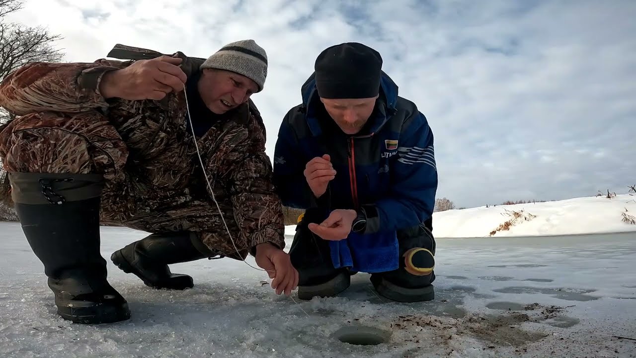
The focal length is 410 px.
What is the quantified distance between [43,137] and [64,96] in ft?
0.49

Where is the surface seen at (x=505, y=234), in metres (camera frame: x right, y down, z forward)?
(3.14, 0.94, 6.87)

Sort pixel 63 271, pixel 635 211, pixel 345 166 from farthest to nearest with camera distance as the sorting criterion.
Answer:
pixel 635 211
pixel 345 166
pixel 63 271

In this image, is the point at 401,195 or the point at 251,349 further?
the point at 401,195

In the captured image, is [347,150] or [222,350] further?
[347,150]

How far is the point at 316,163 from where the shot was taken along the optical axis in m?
1.58

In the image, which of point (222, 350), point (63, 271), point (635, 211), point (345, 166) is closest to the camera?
point (222, 350)

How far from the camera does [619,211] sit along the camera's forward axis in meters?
6.57

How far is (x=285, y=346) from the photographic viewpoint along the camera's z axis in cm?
108

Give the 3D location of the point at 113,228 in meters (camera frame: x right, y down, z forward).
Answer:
(-4.34, 1.05, 8.70)

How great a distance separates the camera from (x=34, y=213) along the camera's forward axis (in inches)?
50.8

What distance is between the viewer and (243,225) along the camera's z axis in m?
1.72

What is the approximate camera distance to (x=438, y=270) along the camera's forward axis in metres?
2.48

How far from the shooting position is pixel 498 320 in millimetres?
1304

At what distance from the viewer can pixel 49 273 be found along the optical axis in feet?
4.23

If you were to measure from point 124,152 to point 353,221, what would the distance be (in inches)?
35.3

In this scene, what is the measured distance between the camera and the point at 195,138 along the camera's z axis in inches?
64.7

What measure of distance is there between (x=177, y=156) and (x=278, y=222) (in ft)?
1.71

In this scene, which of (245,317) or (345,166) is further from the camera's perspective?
(345,166)

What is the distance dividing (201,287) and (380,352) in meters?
1.09

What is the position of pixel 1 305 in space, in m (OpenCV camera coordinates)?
(-1.03, 0.41, 1.34)

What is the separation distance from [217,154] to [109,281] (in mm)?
806

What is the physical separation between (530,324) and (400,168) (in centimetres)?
78
